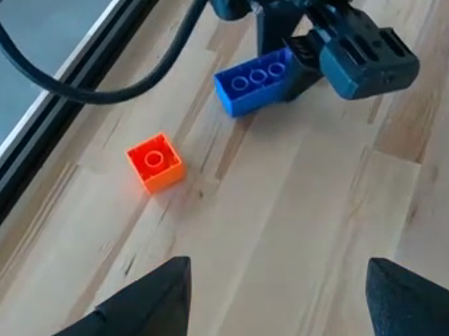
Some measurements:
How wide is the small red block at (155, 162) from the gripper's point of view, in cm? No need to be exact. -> The small red block at (155, 162): about 3 centimetres.
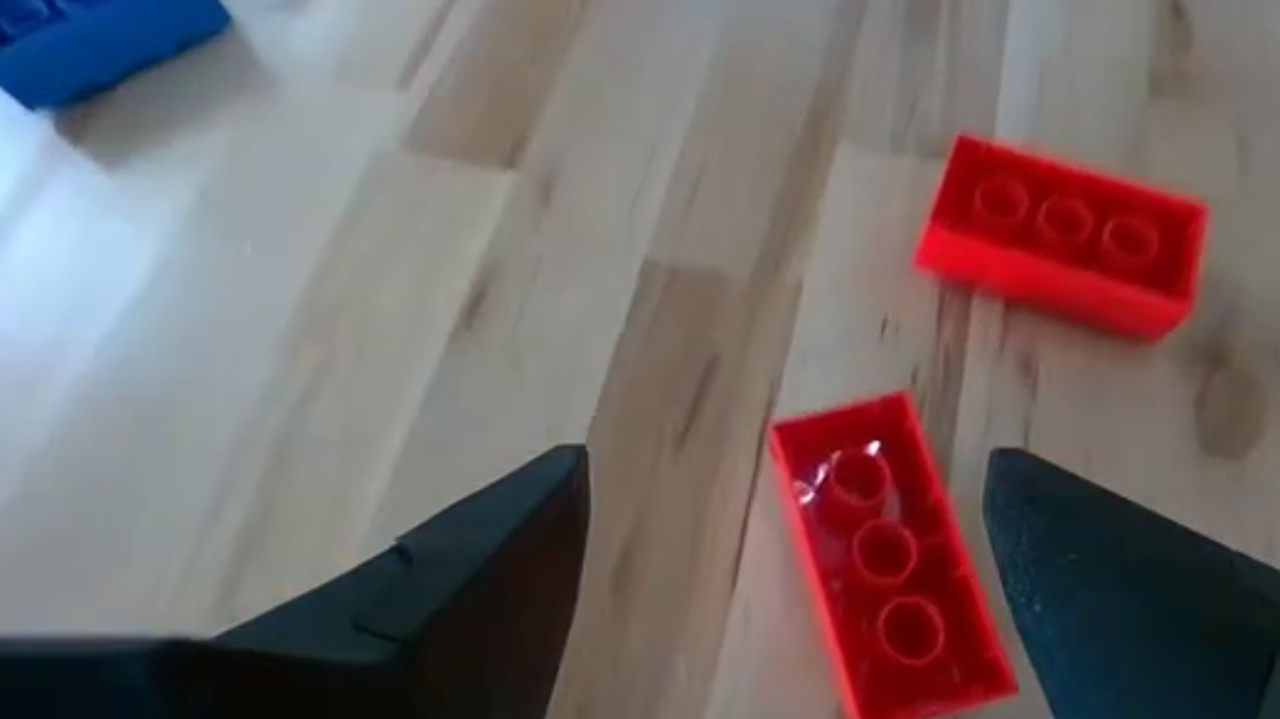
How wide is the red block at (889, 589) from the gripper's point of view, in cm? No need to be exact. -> The red block at (889, 589): about 3 centimetres.
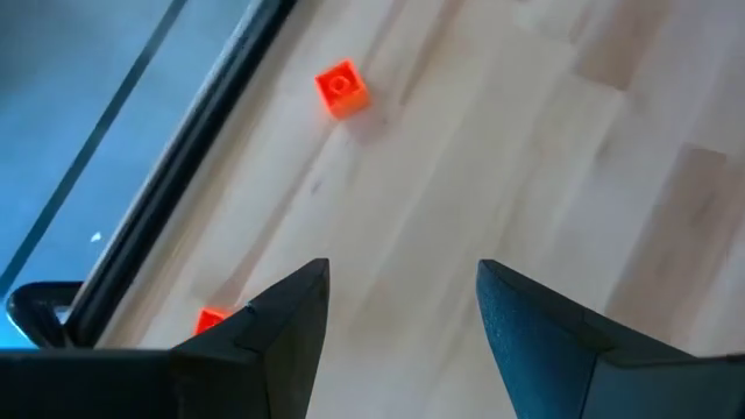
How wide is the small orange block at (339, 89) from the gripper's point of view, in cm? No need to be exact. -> The small orange block at (339, 89): about 3 centimetres.
